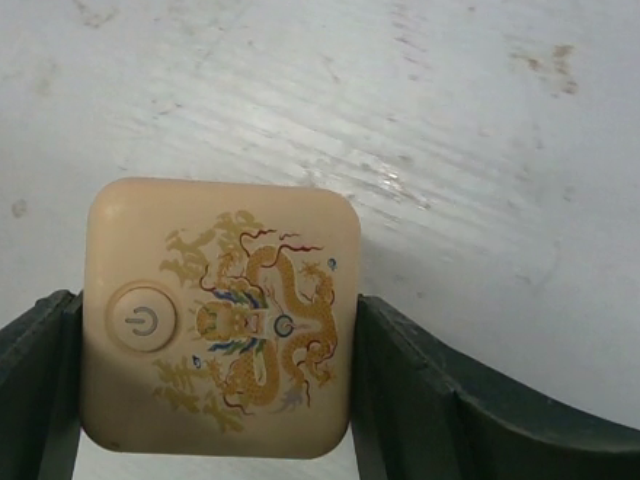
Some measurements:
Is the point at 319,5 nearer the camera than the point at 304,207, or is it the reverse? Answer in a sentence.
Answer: That would be the point at 304,207.
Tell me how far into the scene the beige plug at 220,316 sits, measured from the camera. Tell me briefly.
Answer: Depth: 12.3 cm.
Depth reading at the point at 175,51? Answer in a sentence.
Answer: It's roughly 21.6 cm from the lens.
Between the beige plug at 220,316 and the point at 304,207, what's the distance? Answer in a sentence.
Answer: I get 2.7 cm.
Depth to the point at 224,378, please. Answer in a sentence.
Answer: The camera is 12.3 cm from the point at 224,378.
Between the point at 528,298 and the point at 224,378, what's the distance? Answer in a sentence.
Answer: They're about 11.5 cm apart.
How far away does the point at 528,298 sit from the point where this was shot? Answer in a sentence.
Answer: Its depth is about 20.4 cm.
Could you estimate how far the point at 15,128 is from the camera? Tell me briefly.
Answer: 22.3 cm, roughly.
